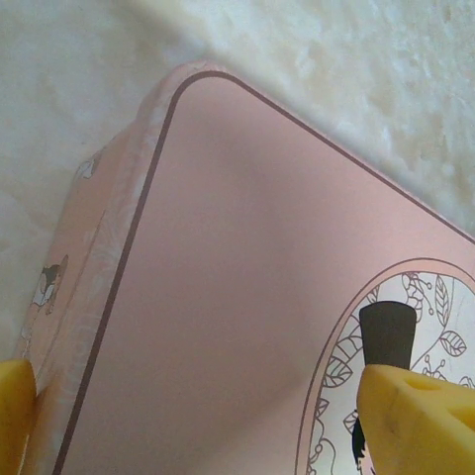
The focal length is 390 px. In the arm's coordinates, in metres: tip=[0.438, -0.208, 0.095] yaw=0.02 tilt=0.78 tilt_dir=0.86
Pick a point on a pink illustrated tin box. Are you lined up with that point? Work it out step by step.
Pink illustrated tin box: pixel (236, 264)
Where the gripper would land, going straight down: (198, 382)
Error right in the image: about 0.005 m
Error up in the image: about 0.029 m
Image right, in the arm's axes = (cos(yaw), sin(yaw)) = (cos(0.02), sin(0.02)) = (1.000, 0.020)
Image up, in the arm's axes = (-sin(yaw), cos(yaw)) = (-0.020, 1.000)
Move = error right * image right + error up * image up = 0.005 * (1.000, 0.020) + 0.029 * (-0.020, 1.000) = (0.004, 0.029) m
Target = tip + move = (0.438, -0.208) + (0.004, 0.029) = (0.442, -0.179) m
Distance to move = sqrt(0.004^2 + 0.029^2) = 0.029 m
Lined up (within 0.02 m)? 0.029 >= 0.02, so no
